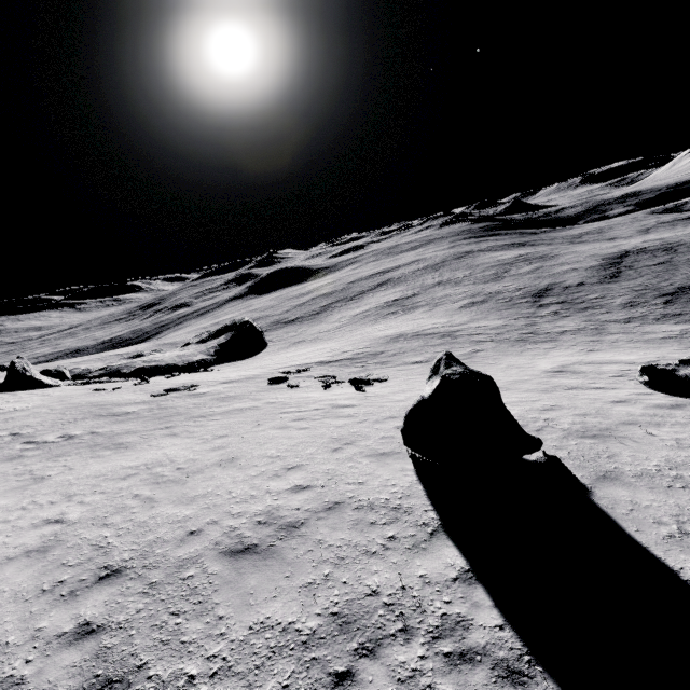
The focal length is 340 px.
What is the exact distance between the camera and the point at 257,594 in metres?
5.38

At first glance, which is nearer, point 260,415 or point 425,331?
point 260,415

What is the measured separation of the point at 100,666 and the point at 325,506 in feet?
13.1

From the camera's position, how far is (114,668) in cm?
453

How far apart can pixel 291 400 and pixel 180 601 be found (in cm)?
1059

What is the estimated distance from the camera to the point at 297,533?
6586 millimetres

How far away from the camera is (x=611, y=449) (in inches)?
339

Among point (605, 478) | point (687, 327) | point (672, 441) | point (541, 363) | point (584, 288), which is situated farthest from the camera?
point (584, 288)

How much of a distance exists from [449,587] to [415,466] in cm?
341

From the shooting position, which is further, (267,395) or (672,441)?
(267,395)

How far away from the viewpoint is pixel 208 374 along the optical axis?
28734 millimetres

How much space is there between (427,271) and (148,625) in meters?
77.4

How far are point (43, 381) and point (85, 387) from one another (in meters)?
3.82

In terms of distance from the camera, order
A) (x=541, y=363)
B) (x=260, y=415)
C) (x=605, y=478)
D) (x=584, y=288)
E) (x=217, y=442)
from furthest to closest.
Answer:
(x=584, y=288) > (x=541, y=363) > (x=260, y=415) > (x=217, y=442) > (x=605, y=478)

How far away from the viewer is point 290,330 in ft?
208

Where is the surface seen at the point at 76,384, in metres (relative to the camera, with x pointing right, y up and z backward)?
(-24.39, -3.57, -31.28)

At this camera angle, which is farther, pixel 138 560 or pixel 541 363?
pixel 541 363

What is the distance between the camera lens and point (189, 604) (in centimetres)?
535

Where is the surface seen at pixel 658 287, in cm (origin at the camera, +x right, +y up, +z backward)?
(3055, 563, -3366)

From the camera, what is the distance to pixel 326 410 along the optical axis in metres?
13.6

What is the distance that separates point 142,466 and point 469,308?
37.4m

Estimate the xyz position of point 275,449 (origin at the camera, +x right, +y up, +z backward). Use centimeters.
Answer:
(-208, -311, -1033)

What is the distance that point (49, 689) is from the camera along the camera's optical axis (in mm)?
4379
